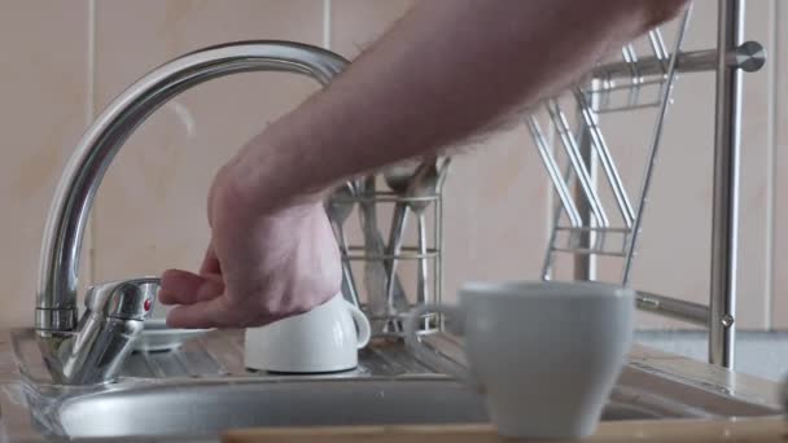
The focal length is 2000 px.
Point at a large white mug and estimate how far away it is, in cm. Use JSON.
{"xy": [538, 351], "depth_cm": 104.9}
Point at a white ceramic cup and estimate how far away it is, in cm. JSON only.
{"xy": [310, 340], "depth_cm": 160.1}
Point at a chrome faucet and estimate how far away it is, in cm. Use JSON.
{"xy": [79, 189], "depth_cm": 152.5}
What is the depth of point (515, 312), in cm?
104.8
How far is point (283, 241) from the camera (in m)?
1.282
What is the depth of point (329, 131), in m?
1.158
